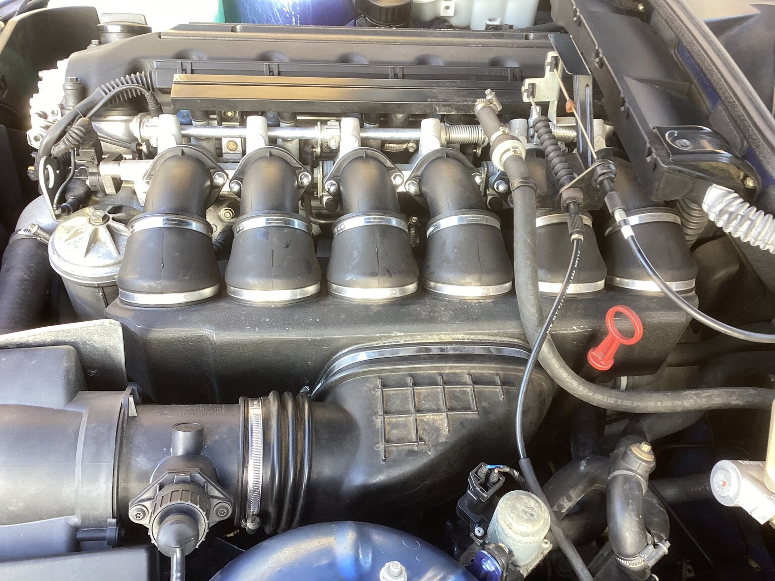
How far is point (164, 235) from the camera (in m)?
0.66
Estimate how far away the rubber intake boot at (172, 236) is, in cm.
71.0
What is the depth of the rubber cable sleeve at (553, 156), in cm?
74.3
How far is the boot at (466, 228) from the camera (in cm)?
74.7
